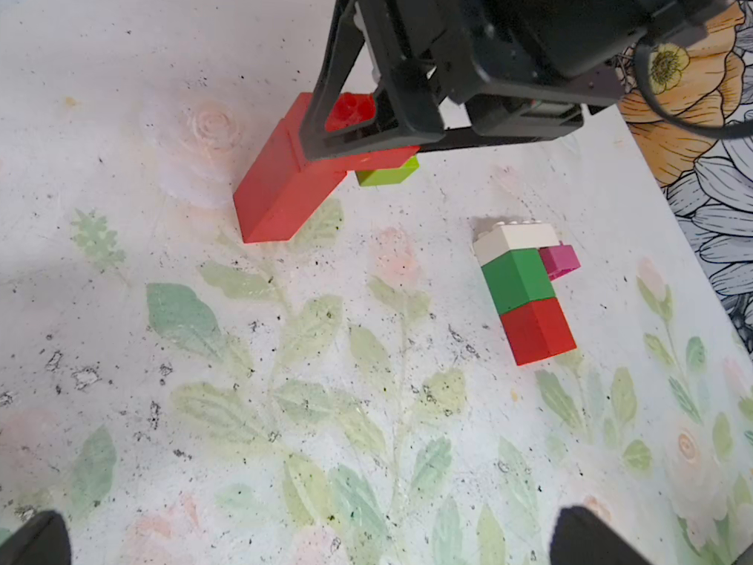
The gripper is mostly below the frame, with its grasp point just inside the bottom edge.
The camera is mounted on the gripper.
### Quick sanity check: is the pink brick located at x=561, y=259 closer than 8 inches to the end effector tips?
no

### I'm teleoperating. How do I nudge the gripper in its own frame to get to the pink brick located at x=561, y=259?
It's 198 millimeters right, 96 millimeters down and 298 millimeters forward.

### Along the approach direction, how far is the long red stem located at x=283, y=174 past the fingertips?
Looks like 190 millimeters.

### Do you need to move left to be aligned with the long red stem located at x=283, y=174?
yes

